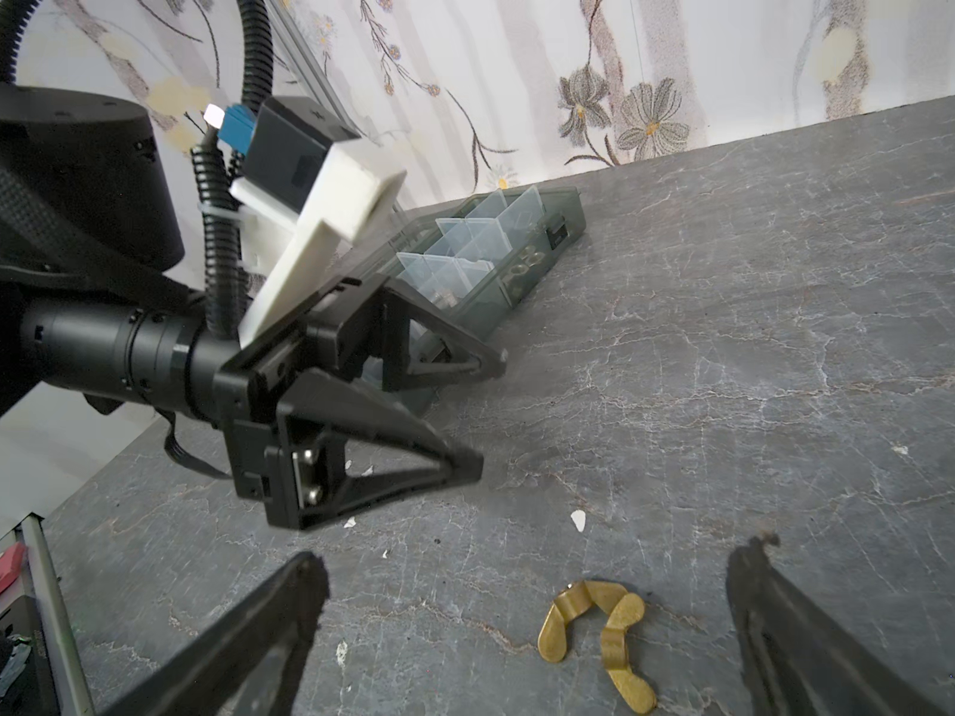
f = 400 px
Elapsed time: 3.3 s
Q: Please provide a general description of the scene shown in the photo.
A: A black robotic gripper with a camera and ribbed cables extends from the left over a dark grey, cracked-looking surface. A bent gold-coloured piece lies in the foreground, and an open compartment box with translucent dividers sits behind the gripper. The background is a pale wall covering decorated with flowers and tree trunks.
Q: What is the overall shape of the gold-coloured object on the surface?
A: It is bent into a rough U shape with rounded ends.
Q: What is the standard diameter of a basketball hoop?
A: 18 inches (about 46 cm)
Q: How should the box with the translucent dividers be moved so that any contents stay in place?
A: Keep it level and upright.
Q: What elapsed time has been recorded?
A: 3.3 seconds
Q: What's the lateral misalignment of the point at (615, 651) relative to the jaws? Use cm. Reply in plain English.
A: That's 4.2 centimetres to the right.
